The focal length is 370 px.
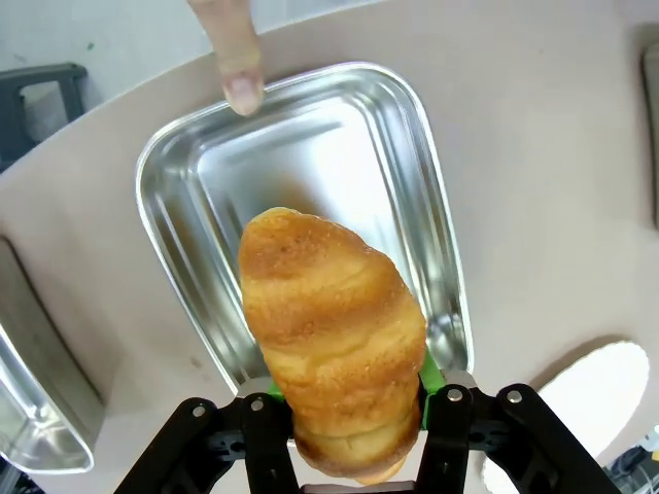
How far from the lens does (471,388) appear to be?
0.350 feet

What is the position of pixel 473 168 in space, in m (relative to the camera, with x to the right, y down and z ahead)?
(0.086, -0.051, 0.210)

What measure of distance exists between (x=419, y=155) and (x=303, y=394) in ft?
0.35

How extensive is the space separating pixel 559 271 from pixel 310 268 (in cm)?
23.0

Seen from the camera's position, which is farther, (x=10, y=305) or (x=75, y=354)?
(x=75, y=354)

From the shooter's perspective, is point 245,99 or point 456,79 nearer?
point 245,99

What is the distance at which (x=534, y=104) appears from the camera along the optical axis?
7.81 inches

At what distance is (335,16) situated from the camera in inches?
6.75

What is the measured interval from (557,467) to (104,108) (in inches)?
9.85

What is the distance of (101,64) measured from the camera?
0.91 meters

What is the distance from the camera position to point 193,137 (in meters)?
0.16

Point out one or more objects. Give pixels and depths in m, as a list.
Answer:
- bread (336, 340): 0.097 m
- container (309, 155): 0.196 m

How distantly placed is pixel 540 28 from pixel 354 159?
15.2 centimetres

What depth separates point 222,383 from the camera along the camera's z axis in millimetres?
245

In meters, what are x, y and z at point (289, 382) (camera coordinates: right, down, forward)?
(-0.011, 0.036, 0.099)

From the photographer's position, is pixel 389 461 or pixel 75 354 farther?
pixel 75 354

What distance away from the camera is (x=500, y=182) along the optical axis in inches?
8.46

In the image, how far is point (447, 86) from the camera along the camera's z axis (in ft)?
0.63
